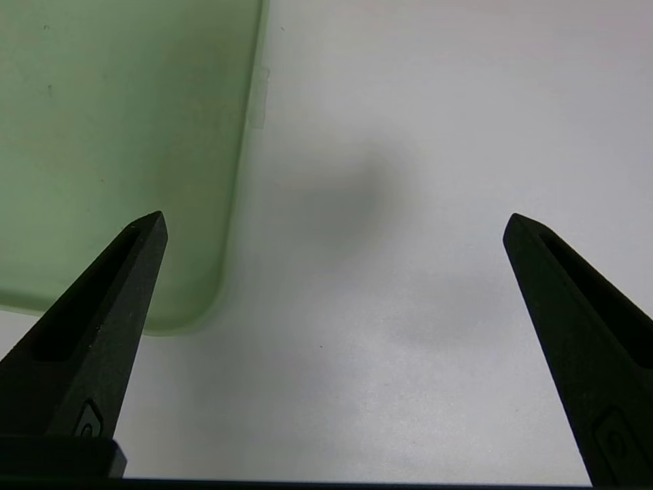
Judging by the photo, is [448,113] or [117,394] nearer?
[117,394]

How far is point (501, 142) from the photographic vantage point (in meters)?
0.24

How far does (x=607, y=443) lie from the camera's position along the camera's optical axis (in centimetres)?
8.4

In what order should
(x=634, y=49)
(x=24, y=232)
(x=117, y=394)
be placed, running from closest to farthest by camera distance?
(x=117, y=394) < (x=24, y=232) < (x=634, y=49)

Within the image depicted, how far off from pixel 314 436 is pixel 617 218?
7.57 inches

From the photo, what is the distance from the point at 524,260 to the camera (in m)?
0.12

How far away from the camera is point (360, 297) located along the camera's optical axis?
23.0cm

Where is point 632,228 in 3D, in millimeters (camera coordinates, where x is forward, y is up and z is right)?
(238, 8, 157)

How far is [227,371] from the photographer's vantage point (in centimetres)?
22.6

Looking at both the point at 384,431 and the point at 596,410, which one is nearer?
the point at 596,410

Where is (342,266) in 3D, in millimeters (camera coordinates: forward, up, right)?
(231, -11, 8)

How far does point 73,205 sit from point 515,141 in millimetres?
234

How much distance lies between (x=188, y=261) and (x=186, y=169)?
48 millimetres

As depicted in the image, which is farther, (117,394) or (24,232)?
(24,232)

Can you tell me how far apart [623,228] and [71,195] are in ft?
0.94

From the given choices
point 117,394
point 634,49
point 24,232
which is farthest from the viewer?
point 634,49

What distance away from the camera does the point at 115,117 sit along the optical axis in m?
0.23

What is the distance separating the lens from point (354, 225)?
23.2 cm

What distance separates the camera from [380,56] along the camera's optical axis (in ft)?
0.78

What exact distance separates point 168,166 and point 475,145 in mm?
160

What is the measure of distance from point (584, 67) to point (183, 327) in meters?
0.25

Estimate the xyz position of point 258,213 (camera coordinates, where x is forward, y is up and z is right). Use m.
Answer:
(0.230, 0.016, -0.036)

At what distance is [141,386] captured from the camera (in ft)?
0.73
